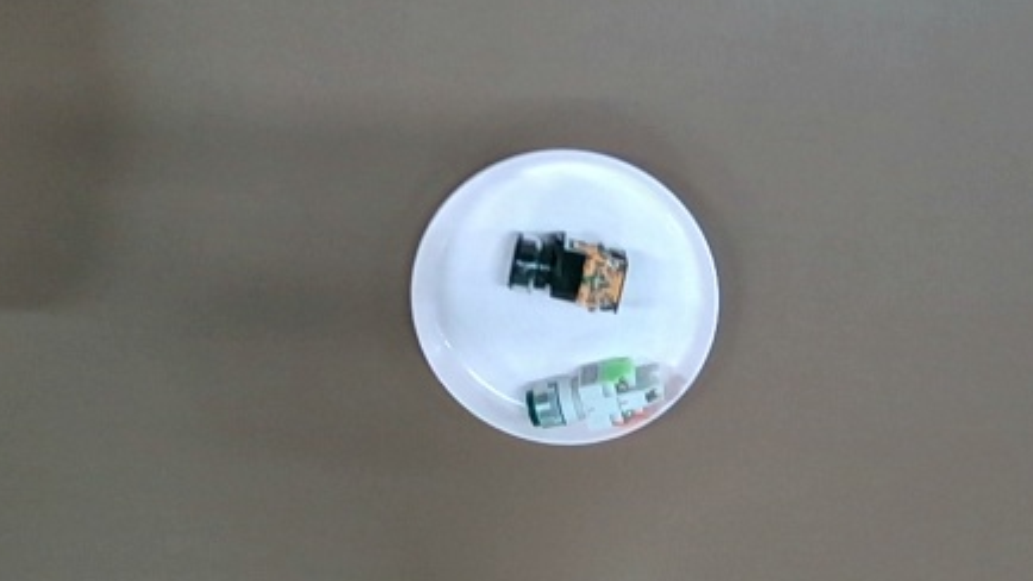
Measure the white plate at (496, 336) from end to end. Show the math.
Actual size ≈ 18.4 cm
Edge pixels: (412, 297), (717, 297)
Size in the image = 717 − 412 = 305 px
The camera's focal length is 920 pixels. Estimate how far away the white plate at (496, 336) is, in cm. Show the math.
Distance from the camera = focal length × actual size ÷ size in the image = 920 × 18.4 ÷ 305 = 55.5 cm
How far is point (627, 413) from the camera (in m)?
0.553
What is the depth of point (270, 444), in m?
0.598
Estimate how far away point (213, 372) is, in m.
0.584
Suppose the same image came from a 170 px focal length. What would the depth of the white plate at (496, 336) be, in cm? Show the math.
Distance from the camera = focal length × actual size ÷ size in the image = 170 × 18.4 ÷ 305 = 10.3 cm
